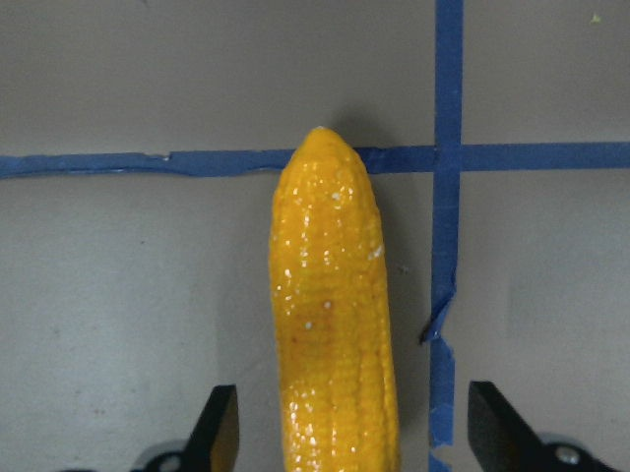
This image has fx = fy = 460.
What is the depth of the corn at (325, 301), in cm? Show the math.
Physical span ~ 3.7 cm
Edges: (273, 306), (385, 297)
Span in pixels = sqrt((385 - 273)**2 + (306 - 297)**2) = 112 px
Distance = focal length * physical span / span in pixels = 460 * 3.7 / 112 = 15.2 cm
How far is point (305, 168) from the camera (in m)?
0.14
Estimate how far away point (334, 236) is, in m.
0.14
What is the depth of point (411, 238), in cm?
17.5
